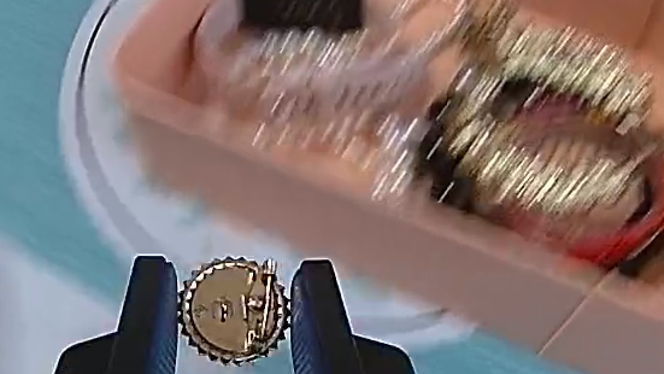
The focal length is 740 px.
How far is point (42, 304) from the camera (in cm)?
20.5
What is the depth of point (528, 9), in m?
0.258
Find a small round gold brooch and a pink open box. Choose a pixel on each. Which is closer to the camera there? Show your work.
Small round gold brooch: at (236, 327), depth ≈ 11.9 cm
Pink open box: at (318, 194), depth ≈ 18.0 cm
Depths: 11.9 < 18.0
Answer: small round gold brooch
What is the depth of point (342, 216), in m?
0.183
